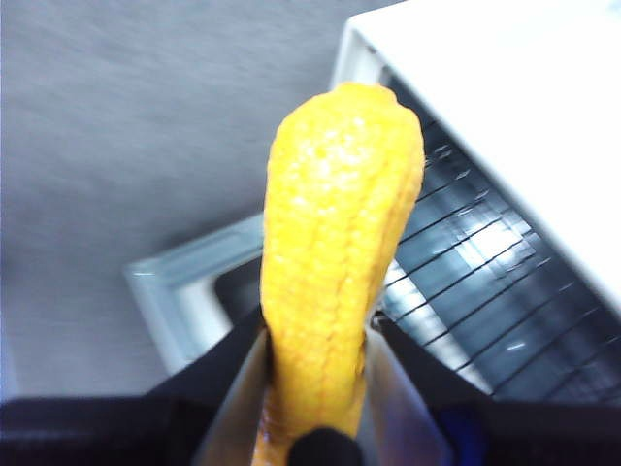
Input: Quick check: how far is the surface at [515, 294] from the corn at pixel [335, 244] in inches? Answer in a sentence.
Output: From the surface at [515, 294] to the corn at pixel [335, 244] it is 13.8 inches.
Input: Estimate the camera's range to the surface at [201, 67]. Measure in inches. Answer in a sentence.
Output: The scene depth at the surface at [201, 67] is 19.6 inches.
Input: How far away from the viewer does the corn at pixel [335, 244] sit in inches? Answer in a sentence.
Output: Along the camera's viewing axis, the corn at pixel [335, 244] is 3.9 inches out.
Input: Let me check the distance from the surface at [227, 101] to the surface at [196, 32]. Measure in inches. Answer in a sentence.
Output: A string stretched from the surface at [227, 101] to the surface at [196, 32] would measure 4.8 inches.
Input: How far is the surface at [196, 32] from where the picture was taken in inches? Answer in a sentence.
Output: The surface at [196, 32] has a depth from the camera of 20.9 inches.
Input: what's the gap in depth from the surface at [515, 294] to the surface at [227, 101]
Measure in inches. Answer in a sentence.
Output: Taking the surface at [515, 294] as the reference, the surface at [227, 101] is farther away by 3.1 inches.
